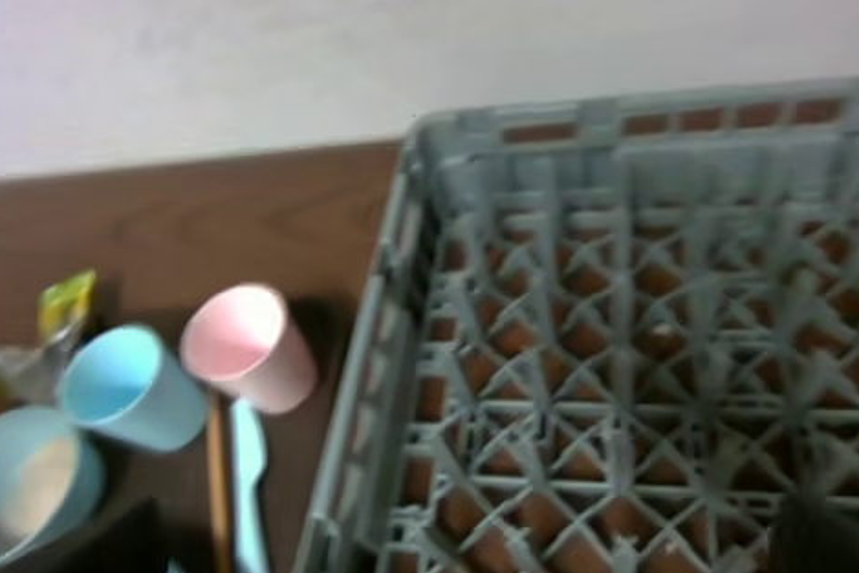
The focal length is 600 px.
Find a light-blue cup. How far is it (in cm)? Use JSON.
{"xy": [154, 418], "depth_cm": 42.4}
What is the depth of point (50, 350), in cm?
52.8
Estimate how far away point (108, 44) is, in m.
0.56
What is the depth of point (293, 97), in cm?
58.8
